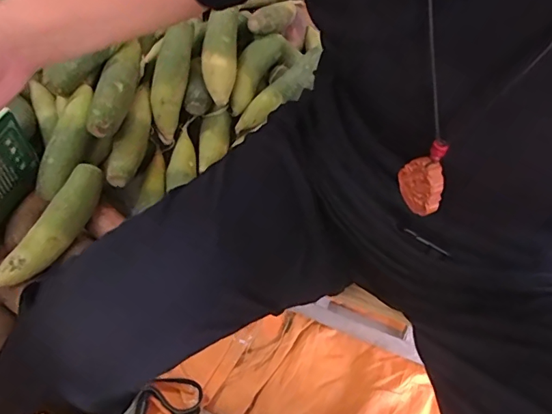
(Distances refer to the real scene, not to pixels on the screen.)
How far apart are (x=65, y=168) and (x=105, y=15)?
0.417 metres

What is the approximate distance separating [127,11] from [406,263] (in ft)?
1.062

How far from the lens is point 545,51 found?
0.194 m

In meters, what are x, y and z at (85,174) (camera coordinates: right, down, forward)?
(-0.301, -0.051, 0.735)

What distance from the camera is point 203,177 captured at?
432 mm

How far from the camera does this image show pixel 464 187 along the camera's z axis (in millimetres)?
273

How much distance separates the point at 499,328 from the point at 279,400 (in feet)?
1.320

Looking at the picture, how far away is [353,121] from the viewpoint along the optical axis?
1.157 feet

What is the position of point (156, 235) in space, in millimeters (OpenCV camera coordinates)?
(-92, 22, 357)

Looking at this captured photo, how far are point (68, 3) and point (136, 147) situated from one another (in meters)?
0.418

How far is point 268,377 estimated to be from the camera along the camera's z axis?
683 mm

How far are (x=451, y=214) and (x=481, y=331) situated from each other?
0.381ft

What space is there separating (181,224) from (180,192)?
0.059 m

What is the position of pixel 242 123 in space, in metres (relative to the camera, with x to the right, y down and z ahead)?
(-0.061, -0.154, 0.858)

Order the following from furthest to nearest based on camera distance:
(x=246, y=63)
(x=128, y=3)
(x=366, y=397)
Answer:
(x=246, y=63) → (x=366, y=397) → (x=128, y=3)

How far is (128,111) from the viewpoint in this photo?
783 mm

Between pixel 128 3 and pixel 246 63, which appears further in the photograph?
pixel 246 63

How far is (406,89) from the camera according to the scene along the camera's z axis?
27.2 cm

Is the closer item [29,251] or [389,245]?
[389,245]

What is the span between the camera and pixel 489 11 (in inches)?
7.96

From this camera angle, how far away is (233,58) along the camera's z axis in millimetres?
831

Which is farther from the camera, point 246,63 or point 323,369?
point 246,63

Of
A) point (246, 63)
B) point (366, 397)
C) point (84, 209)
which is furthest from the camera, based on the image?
point (246, 63)
